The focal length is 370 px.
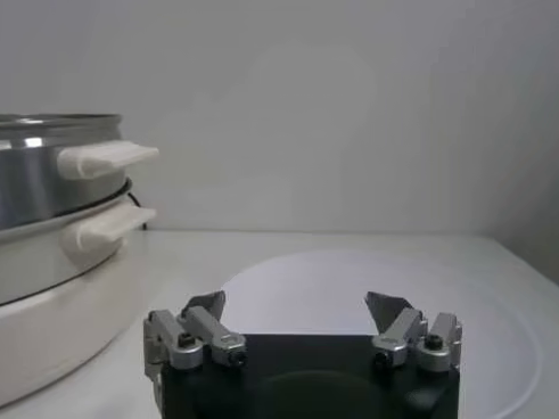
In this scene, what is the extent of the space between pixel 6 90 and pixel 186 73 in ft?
1.084

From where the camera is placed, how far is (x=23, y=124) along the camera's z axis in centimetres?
26.3

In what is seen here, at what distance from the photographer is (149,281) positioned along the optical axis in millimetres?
503

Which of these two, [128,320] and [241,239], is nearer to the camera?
[128,320]

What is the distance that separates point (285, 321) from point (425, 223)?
37.4 cm

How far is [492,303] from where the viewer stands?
39.2 centimetres

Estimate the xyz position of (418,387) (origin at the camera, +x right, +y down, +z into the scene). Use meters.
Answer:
(0.049, 0.063, 0.131)

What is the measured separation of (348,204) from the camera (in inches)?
25.72

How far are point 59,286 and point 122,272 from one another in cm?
7.8

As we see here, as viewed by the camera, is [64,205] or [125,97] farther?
[125,97]

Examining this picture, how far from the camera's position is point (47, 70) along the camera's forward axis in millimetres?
637

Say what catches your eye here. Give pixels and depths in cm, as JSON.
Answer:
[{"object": "steamer", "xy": [3, 171], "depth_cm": 25.5}]

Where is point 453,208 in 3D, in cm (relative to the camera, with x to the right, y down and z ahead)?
(30.3, -0.1, 64.5)

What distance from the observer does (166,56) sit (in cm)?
61.4

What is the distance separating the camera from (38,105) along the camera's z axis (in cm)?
65.2

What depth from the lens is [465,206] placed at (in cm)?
64.2

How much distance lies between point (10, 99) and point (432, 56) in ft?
2.354

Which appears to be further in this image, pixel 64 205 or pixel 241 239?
pixel 241 239
